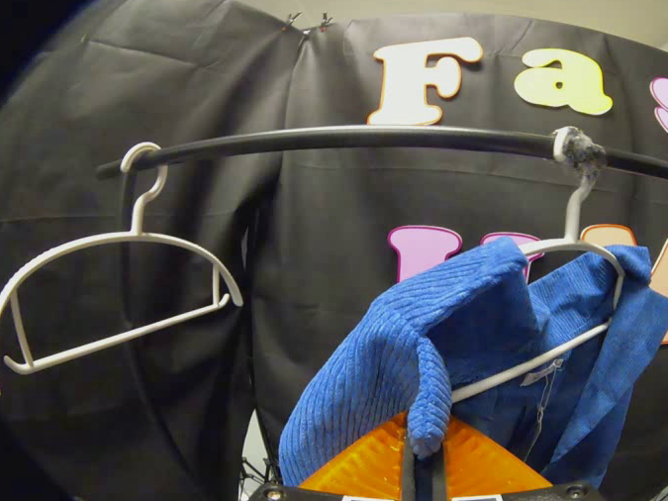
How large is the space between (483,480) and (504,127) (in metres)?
0.70

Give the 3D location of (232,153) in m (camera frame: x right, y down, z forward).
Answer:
(-0.080, -0.080, 0.220)

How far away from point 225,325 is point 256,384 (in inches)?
8.61

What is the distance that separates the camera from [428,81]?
0.65 metres

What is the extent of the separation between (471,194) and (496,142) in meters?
0.43

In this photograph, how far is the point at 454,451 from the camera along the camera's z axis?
88 millimetres

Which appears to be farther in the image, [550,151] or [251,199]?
[251,199]

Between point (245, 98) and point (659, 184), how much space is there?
0.97m

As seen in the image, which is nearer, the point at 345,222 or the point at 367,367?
the point at 367,367

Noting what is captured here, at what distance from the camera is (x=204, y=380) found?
58.8 cm

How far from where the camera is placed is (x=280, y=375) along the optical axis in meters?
0.71

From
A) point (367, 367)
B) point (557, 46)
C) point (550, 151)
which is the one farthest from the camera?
point (557, 46)

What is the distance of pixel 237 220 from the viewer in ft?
2.16

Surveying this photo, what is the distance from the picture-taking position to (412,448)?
0.302 feet

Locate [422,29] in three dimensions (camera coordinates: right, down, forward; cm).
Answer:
(18.3, -72.4, 67.0)

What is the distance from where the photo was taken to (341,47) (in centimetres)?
73.7

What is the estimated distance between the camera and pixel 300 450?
0.378 ft

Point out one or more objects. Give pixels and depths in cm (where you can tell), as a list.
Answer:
- blue shirt (474, 333)
- white hanger (573, 219)
- black rail (384, 140): 19.1 cm
